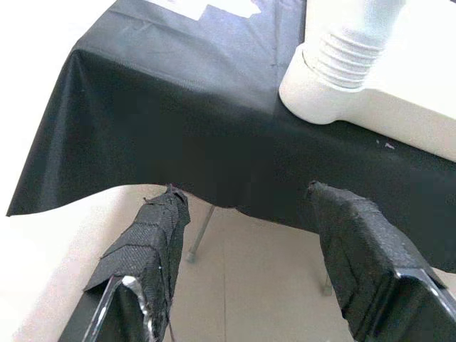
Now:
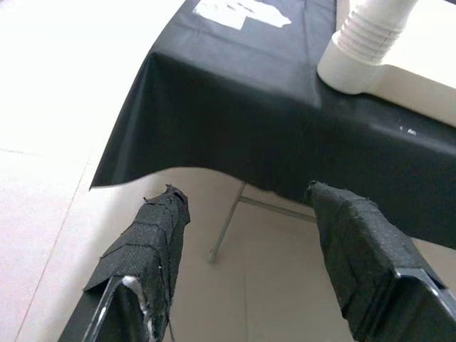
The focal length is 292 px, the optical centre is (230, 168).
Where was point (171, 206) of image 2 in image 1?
on the gripper
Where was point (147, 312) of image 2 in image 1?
on the gripper
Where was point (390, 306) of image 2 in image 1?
on the gripper
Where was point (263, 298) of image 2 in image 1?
[242, 300]
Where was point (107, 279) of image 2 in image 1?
on the gripper
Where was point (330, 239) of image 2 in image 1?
on the gripper
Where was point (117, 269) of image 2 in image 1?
on the gripper
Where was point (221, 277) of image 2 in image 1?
[199, 279]
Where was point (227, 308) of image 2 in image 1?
[204, 311]
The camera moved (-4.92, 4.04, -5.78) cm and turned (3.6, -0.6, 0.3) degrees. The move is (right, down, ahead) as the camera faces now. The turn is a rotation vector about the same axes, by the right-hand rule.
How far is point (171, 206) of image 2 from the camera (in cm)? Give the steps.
Match in image 1: it moves with the camera, so can't triangulate
Depth ≈ 8.7 cm
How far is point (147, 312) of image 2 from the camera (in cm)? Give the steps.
Match in image 1: it moves with the camera, so can't triangulate
Depth ≈ 6.5 cm
